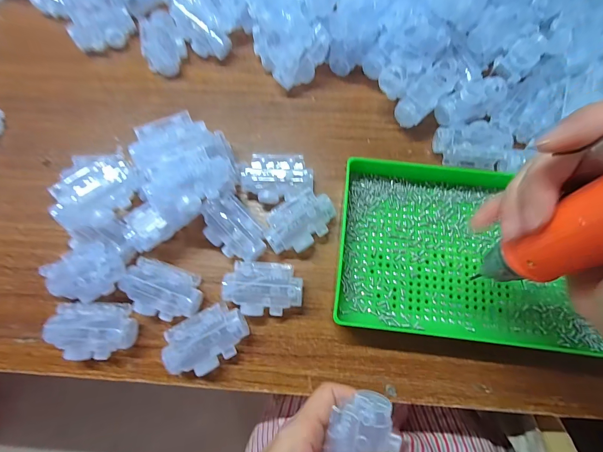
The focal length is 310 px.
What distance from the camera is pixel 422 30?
292 mm

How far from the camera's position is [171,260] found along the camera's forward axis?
0.310 meters

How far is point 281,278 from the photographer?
27.6 centimetres

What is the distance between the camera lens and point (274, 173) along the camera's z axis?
0.299 meters

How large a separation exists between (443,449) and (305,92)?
418 mm

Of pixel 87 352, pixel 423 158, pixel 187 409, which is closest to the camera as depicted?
pixel 87 352

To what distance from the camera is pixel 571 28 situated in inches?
11.92

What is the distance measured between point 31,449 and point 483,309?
49.30 inches

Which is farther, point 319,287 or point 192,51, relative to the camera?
point 192,51

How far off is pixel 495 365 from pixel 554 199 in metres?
0.190

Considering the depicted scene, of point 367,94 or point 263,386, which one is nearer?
point 263,386

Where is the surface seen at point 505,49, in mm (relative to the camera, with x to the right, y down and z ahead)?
(199, -172, 303)

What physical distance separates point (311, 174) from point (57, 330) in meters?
0.259

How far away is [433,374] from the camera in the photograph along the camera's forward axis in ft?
0.902

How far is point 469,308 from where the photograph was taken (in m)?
0.277

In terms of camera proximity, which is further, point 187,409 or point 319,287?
point 187,409

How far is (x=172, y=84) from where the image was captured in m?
0.356

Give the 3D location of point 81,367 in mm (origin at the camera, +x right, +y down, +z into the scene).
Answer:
(-196, 126, 281)

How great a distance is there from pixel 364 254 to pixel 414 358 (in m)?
0.100

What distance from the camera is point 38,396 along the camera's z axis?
85.8cm

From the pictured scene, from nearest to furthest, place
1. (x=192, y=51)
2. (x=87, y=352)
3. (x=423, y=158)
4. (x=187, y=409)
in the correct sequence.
(x=87, y=352), (x=423, y=158), (x=192, y=51), (x=187, y=409)

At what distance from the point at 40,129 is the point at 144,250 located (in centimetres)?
20.9

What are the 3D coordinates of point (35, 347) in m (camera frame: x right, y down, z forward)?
(-0.240, 0.109, 0.284)
